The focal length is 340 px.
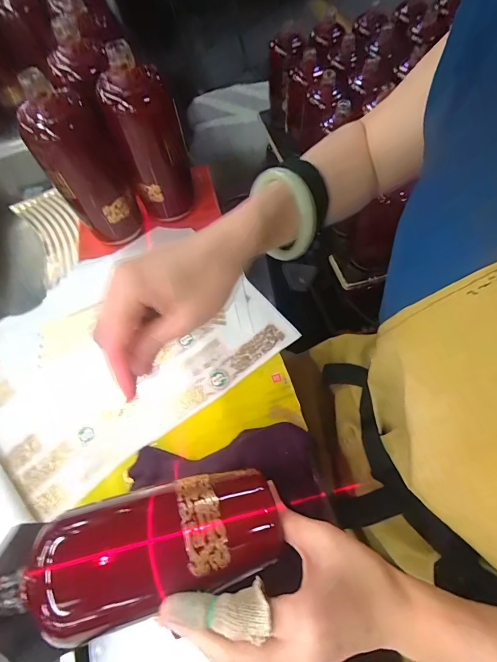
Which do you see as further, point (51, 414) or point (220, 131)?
point (220, 131)

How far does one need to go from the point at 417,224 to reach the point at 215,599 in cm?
28.7

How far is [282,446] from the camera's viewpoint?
0.994ft

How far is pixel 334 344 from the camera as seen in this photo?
0.50m

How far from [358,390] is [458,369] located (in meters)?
0.23

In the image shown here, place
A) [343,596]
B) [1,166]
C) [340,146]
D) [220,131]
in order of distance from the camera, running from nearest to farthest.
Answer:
[343,596]
[340,146]
[1,166]
[220,131]

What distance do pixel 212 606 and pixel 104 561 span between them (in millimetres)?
79

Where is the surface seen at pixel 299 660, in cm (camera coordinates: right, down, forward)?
(3.0, 19.5, 17.5)

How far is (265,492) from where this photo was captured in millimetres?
258

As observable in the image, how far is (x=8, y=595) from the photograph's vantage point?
0.20 m

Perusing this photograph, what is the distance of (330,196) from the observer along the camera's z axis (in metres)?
0.32

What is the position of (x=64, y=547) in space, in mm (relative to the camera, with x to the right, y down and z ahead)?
(-125, 149, 214)

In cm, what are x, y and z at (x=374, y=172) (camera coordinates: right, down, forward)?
(12.0, -14.6, 33.4)

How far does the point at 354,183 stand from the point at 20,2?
0.61 meters

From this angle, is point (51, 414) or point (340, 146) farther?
point (51, 414)

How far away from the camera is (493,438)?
0.16 meters

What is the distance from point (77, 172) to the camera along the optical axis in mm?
428

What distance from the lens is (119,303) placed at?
0.22 m

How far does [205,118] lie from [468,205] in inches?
43.44

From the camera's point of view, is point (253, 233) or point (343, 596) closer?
point (343, 596)

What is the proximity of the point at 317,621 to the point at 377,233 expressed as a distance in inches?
23.80

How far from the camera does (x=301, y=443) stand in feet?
1.01

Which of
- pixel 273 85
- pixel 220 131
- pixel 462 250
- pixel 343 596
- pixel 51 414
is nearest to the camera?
pixel 343 596
